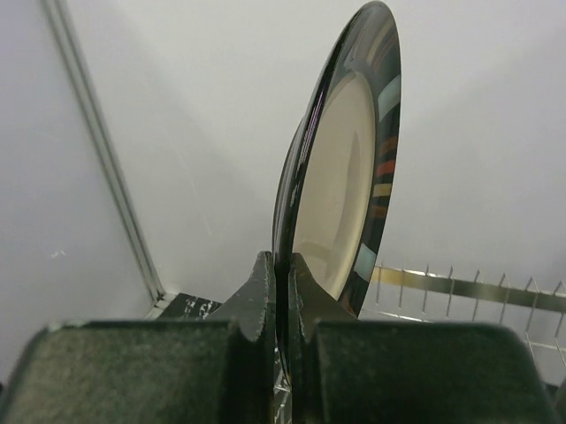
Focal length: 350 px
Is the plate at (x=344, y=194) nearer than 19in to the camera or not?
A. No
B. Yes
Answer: B
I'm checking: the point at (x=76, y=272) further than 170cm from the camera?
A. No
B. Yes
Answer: A
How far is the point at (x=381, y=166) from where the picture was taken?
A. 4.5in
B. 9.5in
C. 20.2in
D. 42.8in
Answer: B
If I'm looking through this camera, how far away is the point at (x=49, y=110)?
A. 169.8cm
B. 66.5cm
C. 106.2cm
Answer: B
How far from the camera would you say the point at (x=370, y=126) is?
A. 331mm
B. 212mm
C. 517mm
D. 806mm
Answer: B
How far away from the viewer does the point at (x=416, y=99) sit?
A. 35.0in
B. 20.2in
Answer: B
